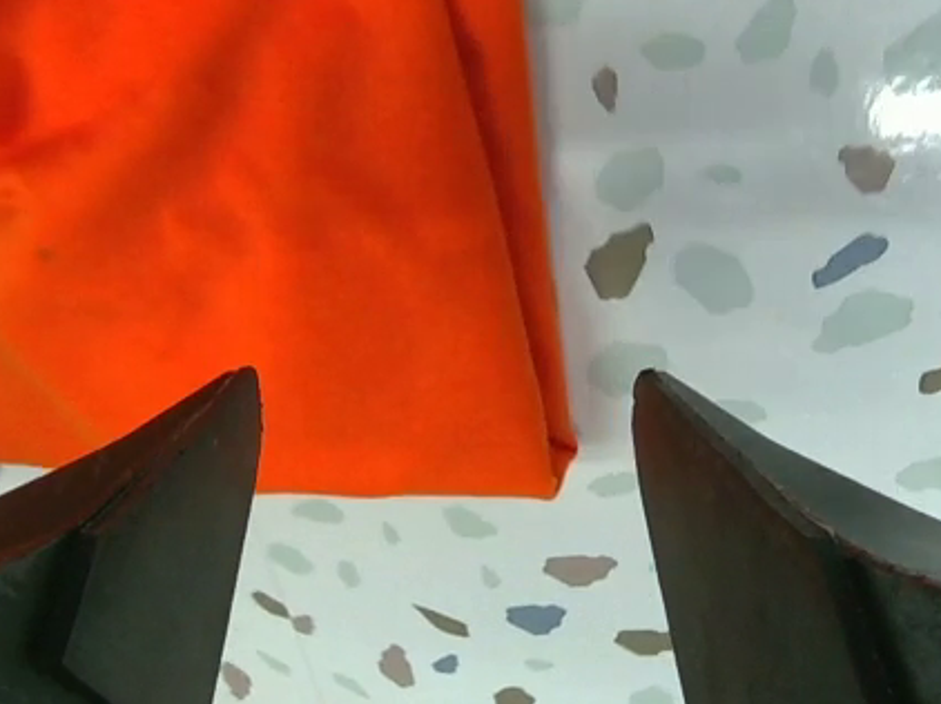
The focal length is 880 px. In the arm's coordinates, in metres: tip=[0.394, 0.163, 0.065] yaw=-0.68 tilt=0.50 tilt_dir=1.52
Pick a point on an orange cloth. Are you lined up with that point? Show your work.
Orange cloth: at (134, 25)
Going straight down, the gripper lands at: (502, 292)
Error right in the image ≈ -0.071 m
Error up in the image ≈ 0.052 m
Image right, in the arm's axes = (cos(yaw), sin(yaw)) = (cos(-0.68), sin(-0.68)) = (0.778, -0.629)
Image up, in the arm's axes = (-sin(yaw), cos(yaw)) = (0.629, 0.778)
Move = error right * image right + error up * image up = -0.071 * (0.778, -0.629) + 0.052 * (0.629, 0.778) = (-0.023, 0.085) m
New position = tip + move = (0.394, 0.163) + (-0.023, 0.085) = (0.371, 0.248) m
Distance to move = sqrt((-0.023)^2 + 0.085^2) = 0.088 m
Lined up (within 0.02 m)? 0.088 >= 0.02, so no
